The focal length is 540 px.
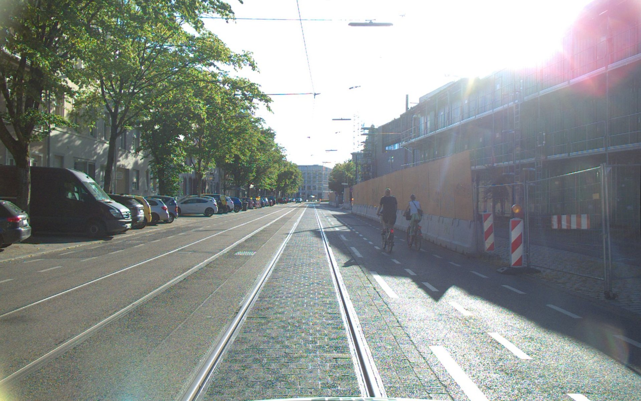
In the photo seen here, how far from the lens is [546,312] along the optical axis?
7543mm

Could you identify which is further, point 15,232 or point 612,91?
point 612,91

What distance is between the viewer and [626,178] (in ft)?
67.9

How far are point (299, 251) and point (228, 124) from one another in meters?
34.4

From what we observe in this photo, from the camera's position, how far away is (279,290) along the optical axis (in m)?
8.92

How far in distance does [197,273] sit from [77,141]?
2615cm

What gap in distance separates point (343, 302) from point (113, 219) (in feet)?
51.0

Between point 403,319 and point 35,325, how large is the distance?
14.6 feet

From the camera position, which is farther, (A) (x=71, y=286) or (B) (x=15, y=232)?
(B) (x=15, y=232)

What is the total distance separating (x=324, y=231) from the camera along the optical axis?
83.4 ft

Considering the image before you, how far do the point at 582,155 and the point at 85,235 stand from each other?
20286mm

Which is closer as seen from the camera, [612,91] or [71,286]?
[71,286]

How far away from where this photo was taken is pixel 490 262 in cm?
1414

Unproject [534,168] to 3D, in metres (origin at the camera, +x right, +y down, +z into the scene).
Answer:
(9.52, -1.24, 24.55)

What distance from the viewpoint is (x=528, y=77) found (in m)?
28.1

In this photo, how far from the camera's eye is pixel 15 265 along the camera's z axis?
12.4m

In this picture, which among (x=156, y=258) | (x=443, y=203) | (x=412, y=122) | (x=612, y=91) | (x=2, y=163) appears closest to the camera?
(x=156, y=258)

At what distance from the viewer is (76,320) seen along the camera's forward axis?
651 centimetres

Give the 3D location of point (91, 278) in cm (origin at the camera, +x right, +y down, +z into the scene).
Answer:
(-427, 142, 983)

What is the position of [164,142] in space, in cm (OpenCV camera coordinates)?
(-1082, -346, 3605)

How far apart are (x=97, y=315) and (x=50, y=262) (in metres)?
7.00

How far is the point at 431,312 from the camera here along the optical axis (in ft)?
24.6

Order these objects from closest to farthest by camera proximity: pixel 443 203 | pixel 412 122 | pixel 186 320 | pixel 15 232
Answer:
1. pixel 186 320
2. pixel 15 232
3. pixel 443 203
4. pixel 412 122
